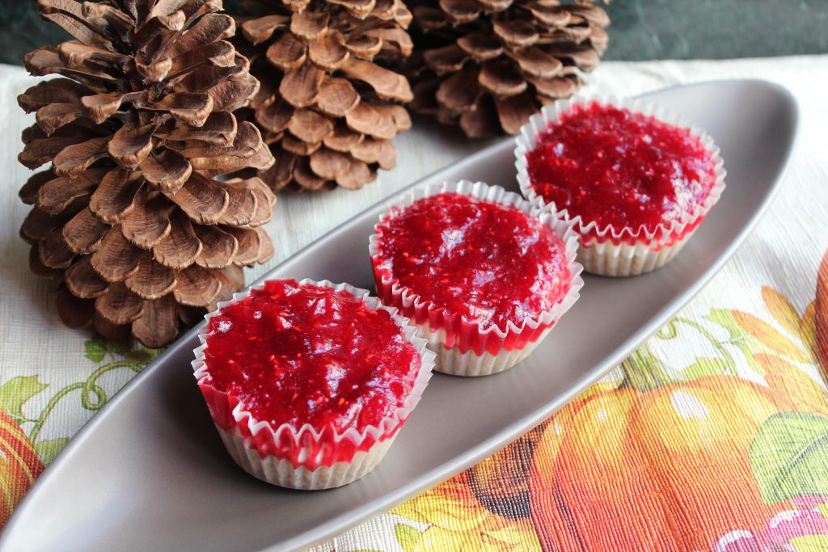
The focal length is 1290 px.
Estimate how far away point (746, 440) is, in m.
0.415
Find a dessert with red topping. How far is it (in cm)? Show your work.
Position in the image: (310, 381)
Edges: (196, 374), (422, 387)
Size in pixels = √((422 - 196)² + (387 - 374)²) = 226 px
Physical size ≈ 6.6 cm
Distance from the camera = focal length · physical size / size in pixels = 1290 · 6.6 / 226 = 37.7 cm
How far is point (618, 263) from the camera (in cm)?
45.7
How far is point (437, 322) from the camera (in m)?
0.411
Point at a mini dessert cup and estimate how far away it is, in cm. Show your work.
Position in the image: (308, 441)
Edges: (221, 440), (420, 397)
Size in pixels = √((420 - 221)² + (440 - 397)²) = 204 px
Physical size ≈ 5.9 cm
Distance from the camera = focal length · physical size / size in pixels = 1290 · 5.9 / 204 = 37.3 cm
